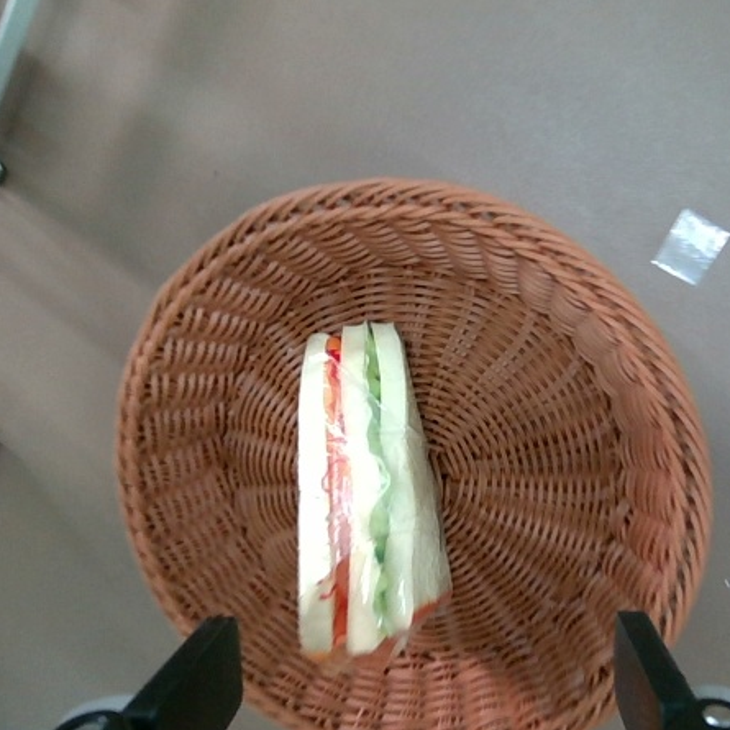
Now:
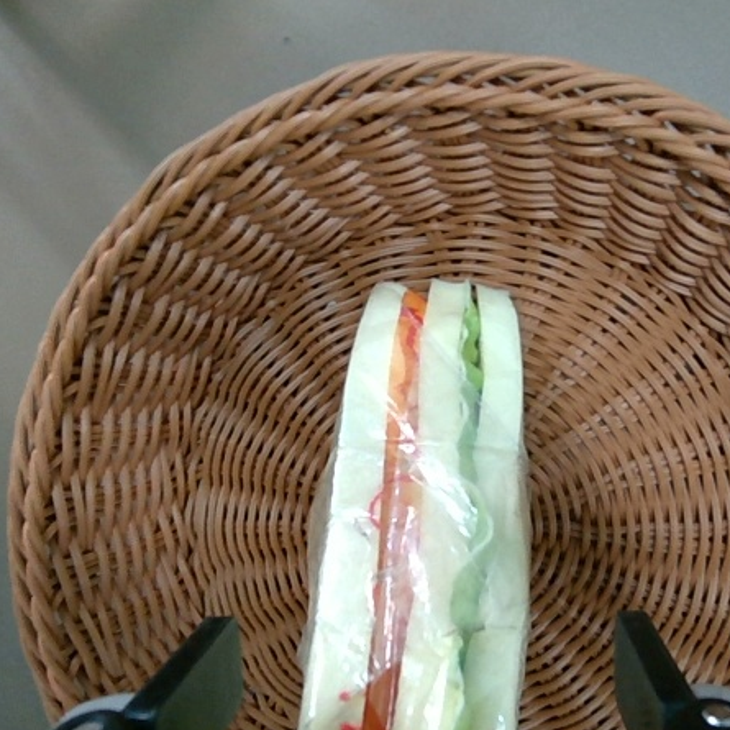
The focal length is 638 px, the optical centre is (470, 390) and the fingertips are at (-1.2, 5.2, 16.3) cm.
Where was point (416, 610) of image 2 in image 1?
[351, 532]
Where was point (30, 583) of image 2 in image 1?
[151, 567]
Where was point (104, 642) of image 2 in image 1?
[204, 595]
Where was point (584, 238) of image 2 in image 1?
[442, 270]
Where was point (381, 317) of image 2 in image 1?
[314, 360]
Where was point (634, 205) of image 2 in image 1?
[458, 251]
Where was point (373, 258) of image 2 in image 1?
[308, 314]
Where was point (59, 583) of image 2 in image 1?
[168, 564]
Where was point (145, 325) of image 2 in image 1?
[175, 394]
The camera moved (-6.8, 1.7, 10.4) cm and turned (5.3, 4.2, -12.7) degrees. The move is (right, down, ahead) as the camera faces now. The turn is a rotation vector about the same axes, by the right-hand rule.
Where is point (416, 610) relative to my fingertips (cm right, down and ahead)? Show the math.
Match in image 1: (351, 532)
Lens distortion: small
Without the rotation = (351, 532) rotated by (-5.3, -4.2, 12.7) degrees = (262, 562)
Disparity in x = 262 - 416 = -154 px
Pixels from centre = 262 - 470 = -208 px
Depth = (focal length * move right - pixels from centre * move ahead) / disparity = (638 * (-6.8) - (-208) * 10.4) / (-154) = (-4338.4 - (-2163.2)) / (-154) = -2175.2 / (-154) = 14.1 cm
Right of the camera = (x - centre x) * depth / focal length = (416 - 470) * 14.1 / 638 = -1.2 cm
Down from the camera = (y - centre y) * depth / focal length = (610 - 390) * 14.1 / 638 = 4.9 cm
Offset = (right, down, depth) - fingertips = (-1.2, 4.9, 14.1) - (-1.2, 5.2, 16.3) = (0.0, -0.3, -2.2) cm
Between the fingers? yes
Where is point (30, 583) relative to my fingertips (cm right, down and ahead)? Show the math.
Match in image 1: (151, 567)
Lens distortion: small, but the parallax is too slight for a reliable depth
Depth ≈ 20.8 cm
Right of the camera ≈ -14.5 cm
Down from the camera ≈ 6.4 cm
Offset = (right, down, depth) - fingertips = (-14.5, 6.4, 20.8) - (-1.2, 5.2, 16.3) = (-13.3, 1.2, 4.5) cm
Between the fingers? no
